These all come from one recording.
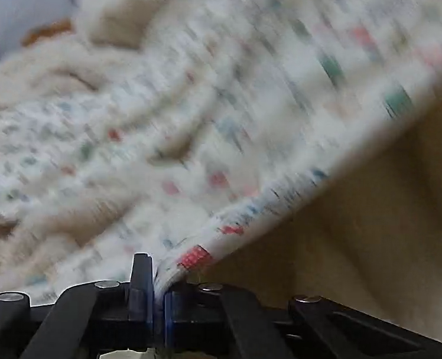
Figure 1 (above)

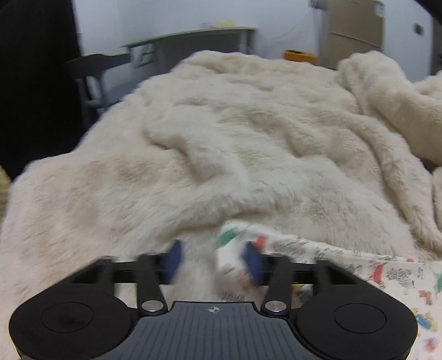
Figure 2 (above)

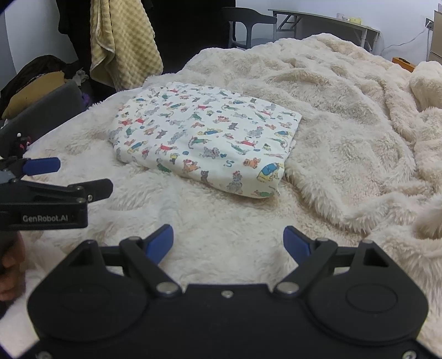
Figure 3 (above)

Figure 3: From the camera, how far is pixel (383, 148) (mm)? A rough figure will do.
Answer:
approximately 239 millimeters
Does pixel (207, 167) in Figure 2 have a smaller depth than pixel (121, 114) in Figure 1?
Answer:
yes
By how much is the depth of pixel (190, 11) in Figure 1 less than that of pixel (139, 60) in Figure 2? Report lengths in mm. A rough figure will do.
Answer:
758 millimeters
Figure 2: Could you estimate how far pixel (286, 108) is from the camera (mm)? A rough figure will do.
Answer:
approximately 327 millimeters
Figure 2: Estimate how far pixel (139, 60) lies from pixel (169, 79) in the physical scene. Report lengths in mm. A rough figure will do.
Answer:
approximately 1247 millimeters
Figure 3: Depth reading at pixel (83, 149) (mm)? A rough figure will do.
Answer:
approximately 331 millimeters
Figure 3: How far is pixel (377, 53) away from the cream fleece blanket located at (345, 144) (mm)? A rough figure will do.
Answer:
approximately 1781 millimeters
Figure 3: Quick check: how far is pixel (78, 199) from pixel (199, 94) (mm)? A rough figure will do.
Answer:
approximately 305 millimeters
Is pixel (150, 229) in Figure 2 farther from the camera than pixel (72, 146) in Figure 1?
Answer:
no
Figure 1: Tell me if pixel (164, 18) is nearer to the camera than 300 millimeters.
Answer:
no
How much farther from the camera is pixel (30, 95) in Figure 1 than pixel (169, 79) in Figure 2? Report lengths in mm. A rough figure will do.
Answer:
155 millimeters
